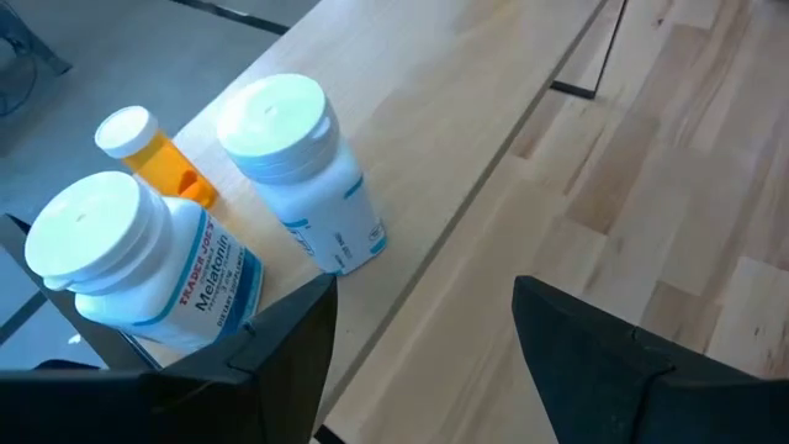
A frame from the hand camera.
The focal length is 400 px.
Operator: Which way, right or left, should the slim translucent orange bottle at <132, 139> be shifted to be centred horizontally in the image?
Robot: right
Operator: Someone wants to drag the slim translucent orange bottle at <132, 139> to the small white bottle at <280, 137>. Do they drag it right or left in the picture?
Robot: right
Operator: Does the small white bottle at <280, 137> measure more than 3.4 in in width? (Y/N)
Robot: N
